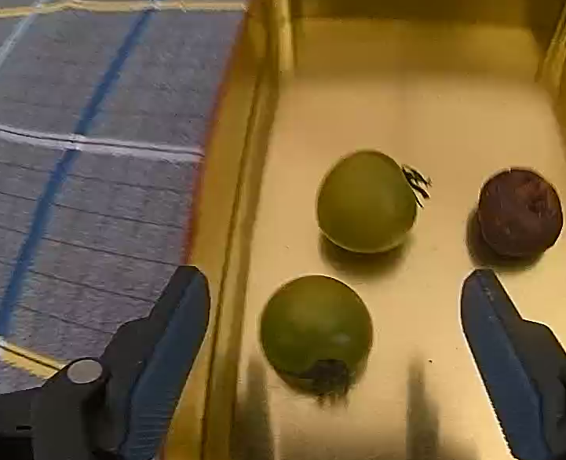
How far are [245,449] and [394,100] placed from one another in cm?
16.5

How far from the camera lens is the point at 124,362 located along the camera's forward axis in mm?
84

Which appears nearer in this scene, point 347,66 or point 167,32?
point 347,66

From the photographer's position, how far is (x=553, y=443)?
0.065 m

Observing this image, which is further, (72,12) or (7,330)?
(72,12)

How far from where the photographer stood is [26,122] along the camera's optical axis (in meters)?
0.239

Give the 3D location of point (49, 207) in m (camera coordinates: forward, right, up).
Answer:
(0.212, -0.112, 0.007)

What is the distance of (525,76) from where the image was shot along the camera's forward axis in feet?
0.710

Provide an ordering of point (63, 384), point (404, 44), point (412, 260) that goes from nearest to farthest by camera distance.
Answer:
point (63, 384) < point (412, 260) < point (404, 44)

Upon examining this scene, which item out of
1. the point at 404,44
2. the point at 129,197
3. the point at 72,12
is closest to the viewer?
the point at 129,197

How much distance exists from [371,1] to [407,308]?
160 millimetres

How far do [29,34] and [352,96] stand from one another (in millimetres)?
225

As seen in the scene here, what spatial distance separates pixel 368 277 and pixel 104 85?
0.175 metres

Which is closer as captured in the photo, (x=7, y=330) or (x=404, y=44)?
(x=7, y=330)

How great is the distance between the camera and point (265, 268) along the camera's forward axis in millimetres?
188

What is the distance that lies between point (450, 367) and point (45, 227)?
0.183 metres

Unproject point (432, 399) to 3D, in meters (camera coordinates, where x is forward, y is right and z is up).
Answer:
(0.159, 0.051, -0.062)

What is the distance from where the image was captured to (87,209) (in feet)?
0.687

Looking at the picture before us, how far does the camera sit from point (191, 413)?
14.5 centimetres

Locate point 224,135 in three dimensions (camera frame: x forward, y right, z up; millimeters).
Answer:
(171, -21, 34)

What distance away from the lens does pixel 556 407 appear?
0.069 metres

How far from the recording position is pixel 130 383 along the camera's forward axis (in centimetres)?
8.0

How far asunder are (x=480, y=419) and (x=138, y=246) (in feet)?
0.493
